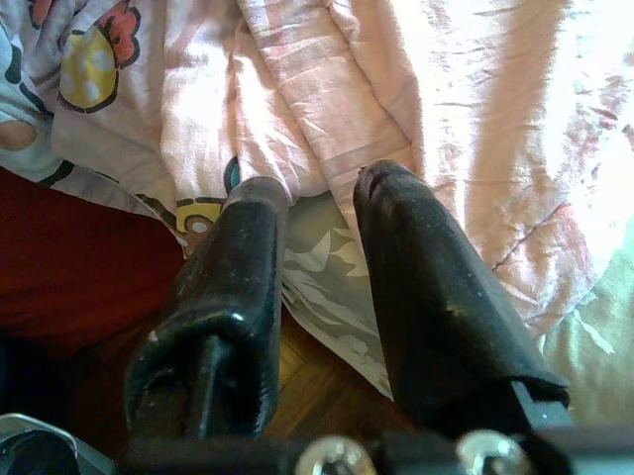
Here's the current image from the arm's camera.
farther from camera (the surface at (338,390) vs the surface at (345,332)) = The surface at (338,390).
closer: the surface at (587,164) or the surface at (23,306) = The surface at (587,164).
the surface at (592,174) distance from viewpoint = 20 cm.
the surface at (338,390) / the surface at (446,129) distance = 48 cm.
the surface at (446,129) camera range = 20 cm.
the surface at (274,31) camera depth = 23 cm.
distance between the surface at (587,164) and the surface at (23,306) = 55 cm.
